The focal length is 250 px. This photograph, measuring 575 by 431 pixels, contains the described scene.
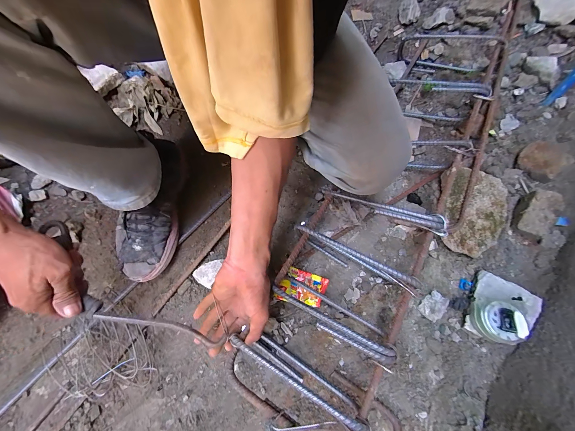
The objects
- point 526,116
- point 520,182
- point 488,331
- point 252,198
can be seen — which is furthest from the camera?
point 526,116

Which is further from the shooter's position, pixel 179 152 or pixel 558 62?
pixel 558 62

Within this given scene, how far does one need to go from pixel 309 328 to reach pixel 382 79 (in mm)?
403

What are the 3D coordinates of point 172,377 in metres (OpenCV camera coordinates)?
(-0.191, 0.269, 0.411)

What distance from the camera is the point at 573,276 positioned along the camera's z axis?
39.0 centimetres

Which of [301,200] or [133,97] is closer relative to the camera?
[301,200]

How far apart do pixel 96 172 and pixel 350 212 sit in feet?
1.316

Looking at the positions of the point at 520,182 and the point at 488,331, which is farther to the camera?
the point at 520,182

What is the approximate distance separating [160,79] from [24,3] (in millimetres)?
499

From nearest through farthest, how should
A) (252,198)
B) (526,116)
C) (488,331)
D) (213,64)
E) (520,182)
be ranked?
(213,64)
(252,198)
(488,331)
(520,182)
(526,116)

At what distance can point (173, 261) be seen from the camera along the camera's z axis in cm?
49.1

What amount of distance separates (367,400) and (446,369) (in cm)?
18.0

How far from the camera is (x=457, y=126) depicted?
57.8 centimetres

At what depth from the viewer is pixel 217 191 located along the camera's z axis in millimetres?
547

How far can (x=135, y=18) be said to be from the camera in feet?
0.873

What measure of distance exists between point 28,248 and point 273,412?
13.58 inches

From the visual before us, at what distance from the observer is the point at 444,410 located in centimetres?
36.9

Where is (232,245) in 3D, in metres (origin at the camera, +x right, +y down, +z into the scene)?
(-0.077, 0.041, 0.346)

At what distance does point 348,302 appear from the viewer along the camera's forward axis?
0.446 m

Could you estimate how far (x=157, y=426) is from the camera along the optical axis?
38.6 centimetres

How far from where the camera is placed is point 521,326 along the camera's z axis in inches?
13.82

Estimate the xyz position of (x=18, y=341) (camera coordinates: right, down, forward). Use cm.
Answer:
(-47.7, 22.4, 43.9)

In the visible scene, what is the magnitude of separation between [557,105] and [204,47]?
779 mm
